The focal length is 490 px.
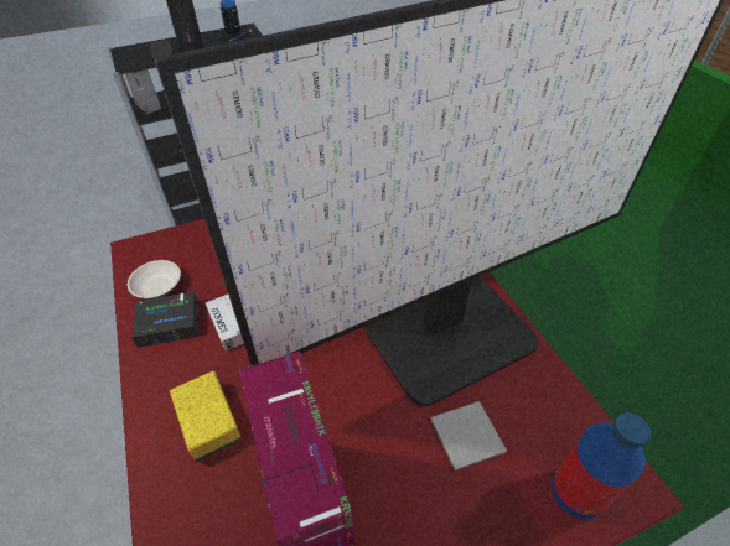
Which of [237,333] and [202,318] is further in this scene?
[202,318]

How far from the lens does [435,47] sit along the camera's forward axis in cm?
38.6

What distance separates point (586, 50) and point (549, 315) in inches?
30.94

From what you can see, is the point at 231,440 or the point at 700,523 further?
the point at 700,523

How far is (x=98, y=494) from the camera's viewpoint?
1.467 meters

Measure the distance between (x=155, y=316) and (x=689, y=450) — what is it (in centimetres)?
94.5

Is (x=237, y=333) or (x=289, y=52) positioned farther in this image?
(x=237, y=333)

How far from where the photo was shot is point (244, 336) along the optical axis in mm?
506

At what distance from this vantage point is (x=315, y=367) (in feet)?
2.308

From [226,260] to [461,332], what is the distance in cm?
41.9

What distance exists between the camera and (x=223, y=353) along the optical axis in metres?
0.720

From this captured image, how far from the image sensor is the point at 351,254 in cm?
50.2

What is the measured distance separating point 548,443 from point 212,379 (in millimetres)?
444

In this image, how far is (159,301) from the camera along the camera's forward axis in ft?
2.468

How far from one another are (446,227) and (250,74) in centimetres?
29.3

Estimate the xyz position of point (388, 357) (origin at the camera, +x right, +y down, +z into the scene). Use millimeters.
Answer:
(33, 122, 703)

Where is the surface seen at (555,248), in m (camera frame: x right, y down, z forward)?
(0.414, -0.054, 1.064)

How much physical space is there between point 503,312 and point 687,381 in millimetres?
369

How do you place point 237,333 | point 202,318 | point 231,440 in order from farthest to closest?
1. point 202,318
2. point 237,333
3. point 231,440

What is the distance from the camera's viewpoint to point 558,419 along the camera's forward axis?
25.57 inches

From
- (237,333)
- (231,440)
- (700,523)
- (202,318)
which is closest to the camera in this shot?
(231,440)

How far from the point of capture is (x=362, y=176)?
0.439m

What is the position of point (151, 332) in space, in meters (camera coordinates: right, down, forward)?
(-0.315, 0.088, 0.712)
